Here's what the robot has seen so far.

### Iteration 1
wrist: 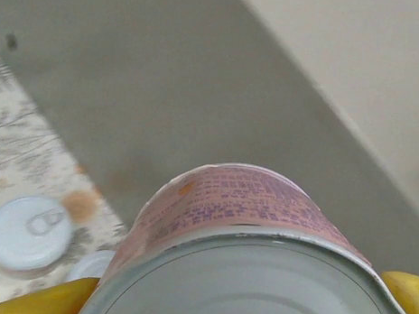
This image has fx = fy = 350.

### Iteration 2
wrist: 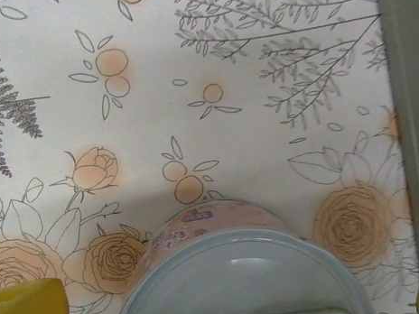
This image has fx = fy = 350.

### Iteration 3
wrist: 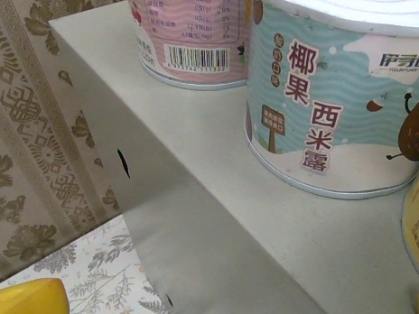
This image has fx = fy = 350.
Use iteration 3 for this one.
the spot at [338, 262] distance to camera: 103 mm
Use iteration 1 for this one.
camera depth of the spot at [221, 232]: 64 mm
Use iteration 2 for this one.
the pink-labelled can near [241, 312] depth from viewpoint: 93 mm
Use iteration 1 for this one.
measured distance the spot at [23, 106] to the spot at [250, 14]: 394 mm
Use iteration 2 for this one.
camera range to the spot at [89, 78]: 147 mm
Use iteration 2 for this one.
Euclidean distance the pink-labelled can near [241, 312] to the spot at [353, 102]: 109 mm
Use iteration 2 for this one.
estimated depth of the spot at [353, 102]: 157 mm
